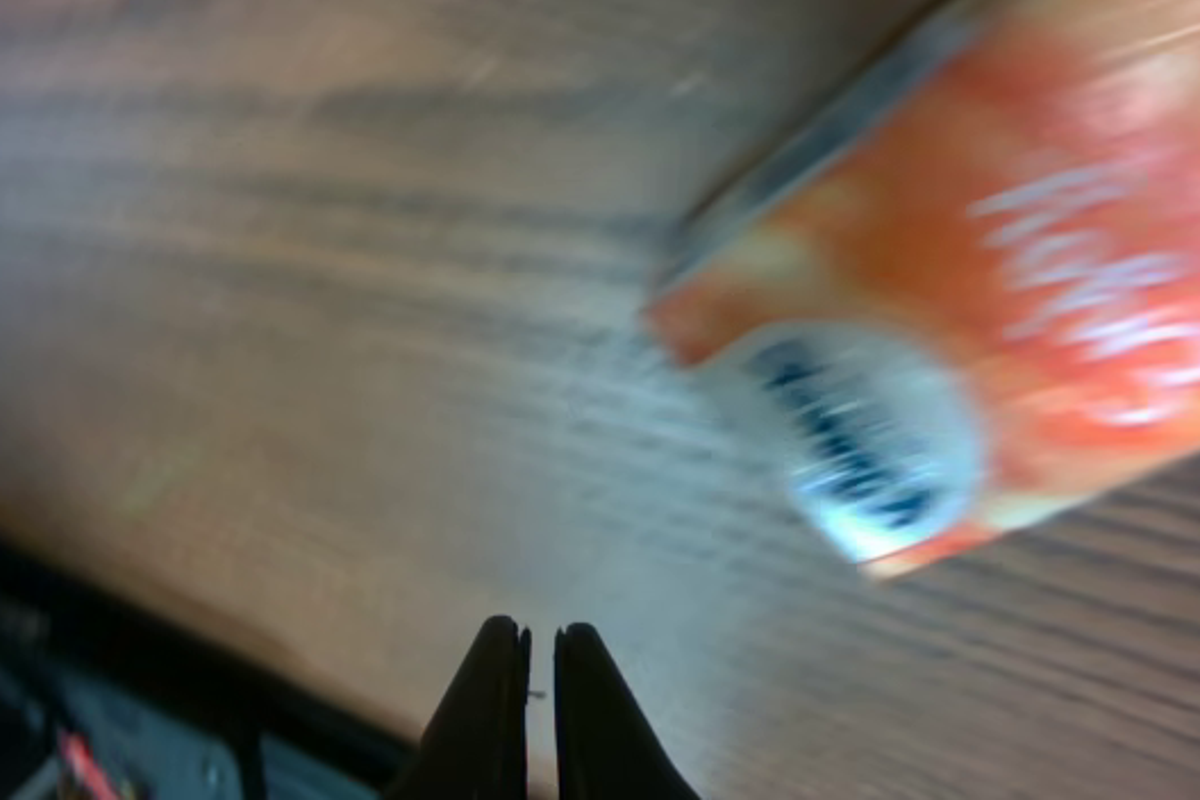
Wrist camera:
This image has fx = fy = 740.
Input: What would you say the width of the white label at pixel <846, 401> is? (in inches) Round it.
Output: Approximately 1 in
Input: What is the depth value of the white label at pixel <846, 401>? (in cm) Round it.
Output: Approximately 9 cm
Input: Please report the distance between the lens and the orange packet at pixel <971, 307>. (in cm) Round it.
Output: Approximately 8 cm
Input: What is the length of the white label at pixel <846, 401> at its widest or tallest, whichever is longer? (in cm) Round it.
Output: Approximately 3 cm
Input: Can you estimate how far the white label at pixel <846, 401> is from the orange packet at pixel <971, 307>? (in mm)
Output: Approximately 18 mm
